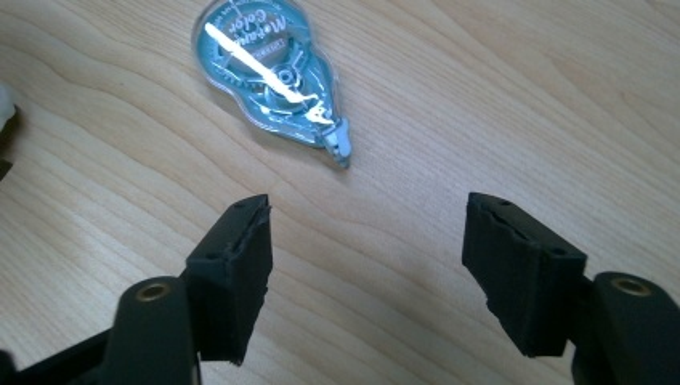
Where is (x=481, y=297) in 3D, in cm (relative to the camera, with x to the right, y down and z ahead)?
(5.1, 3.8, 12.5)

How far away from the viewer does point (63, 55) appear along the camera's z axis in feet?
0.520

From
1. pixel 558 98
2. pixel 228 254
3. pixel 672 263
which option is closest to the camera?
pixel 228 254

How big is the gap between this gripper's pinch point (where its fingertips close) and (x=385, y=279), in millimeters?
31

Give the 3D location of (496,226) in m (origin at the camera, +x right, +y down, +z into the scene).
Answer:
(0.036, 0.008, 0.080)

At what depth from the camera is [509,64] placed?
6.09 inches

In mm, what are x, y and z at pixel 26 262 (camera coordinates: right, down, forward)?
(-117, 26, 130)

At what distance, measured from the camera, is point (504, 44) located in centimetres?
15.8

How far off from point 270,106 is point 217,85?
25mm

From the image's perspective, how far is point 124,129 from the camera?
0.146 meters

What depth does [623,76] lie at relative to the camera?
0.500 ft

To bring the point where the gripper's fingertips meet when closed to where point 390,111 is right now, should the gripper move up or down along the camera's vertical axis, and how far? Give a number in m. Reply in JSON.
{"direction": "up", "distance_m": 0.041}

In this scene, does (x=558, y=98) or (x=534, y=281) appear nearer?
(x=534, y=281)

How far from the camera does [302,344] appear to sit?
12.1cm

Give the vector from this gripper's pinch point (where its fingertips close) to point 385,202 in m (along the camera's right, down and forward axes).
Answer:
(0.009, -0.002, 0.024)

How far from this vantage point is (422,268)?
5.05 inches

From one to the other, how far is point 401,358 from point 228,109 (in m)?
0.119

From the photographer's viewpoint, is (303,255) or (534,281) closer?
(534,281)

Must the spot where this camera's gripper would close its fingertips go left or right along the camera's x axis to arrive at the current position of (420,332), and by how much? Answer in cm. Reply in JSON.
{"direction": "right", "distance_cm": 2.0}

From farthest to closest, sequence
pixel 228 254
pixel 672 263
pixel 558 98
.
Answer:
1. pixel 558 98
2. pixel 672 263
3. pixel 228 254

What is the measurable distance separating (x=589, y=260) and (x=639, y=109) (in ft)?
0.236

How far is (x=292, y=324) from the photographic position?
123 millimetres

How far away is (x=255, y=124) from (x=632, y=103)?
160 millimetres

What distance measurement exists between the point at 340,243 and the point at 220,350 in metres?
0.070

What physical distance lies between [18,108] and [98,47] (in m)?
0.042

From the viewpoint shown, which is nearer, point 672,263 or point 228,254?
point 228,254

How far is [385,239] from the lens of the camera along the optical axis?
13.1 cm
